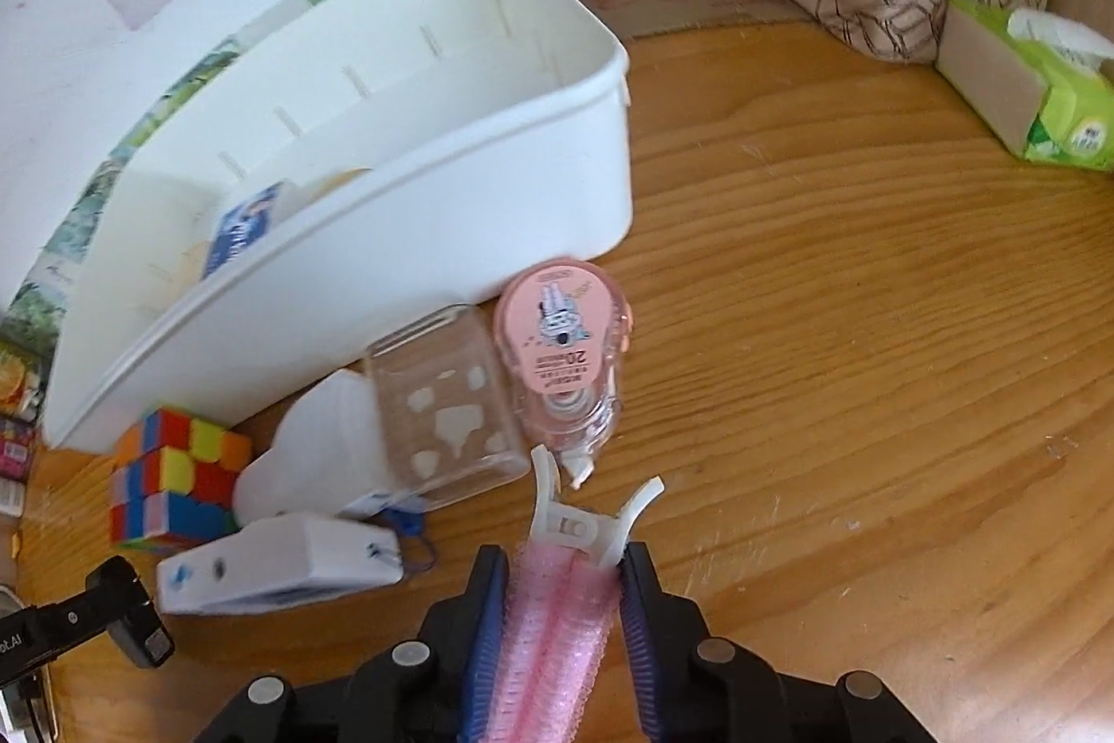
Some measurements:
Operator: I'm curious, is the pink tape dispenser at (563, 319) wider than 0.7 in?
Robot: Yes
Operator: Against the white plastic bin at (457, 74), is the pink tape dispenser nearer to or farther from the camera? Reply closer or farther.
Robot: Closer
Operator: In this photo, would you say the white plastic bin at (457, 74) is down or up from the pink tape dispenser?
Robot: Up
